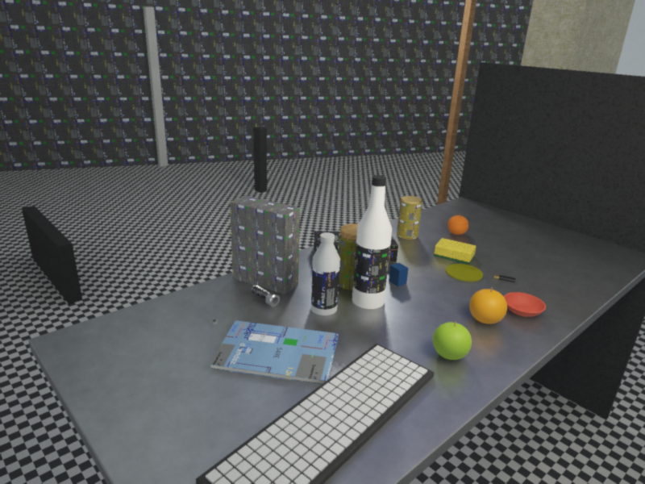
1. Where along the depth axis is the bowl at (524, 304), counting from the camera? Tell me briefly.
The distance from the camera to the bowl at (524, 304) is 115.5 cm.
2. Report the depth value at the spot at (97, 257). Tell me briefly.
The distance from the camera to the spot at (97, 257) is 267.3 cm.
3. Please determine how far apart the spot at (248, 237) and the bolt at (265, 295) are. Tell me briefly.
Measured point to point, the spot at (248, 237) and the bolt at (265, 295) are 14.6 cm apart.
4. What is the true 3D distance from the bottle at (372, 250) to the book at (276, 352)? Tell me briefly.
The distance separating the bottle at (372, 250) and the book at (276, 352) is roughly 30.0 cm.
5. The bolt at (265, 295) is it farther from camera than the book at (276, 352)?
yes
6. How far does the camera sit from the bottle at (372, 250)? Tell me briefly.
From the lens, the bottle at (372, 250) is about 105.9 cm away.
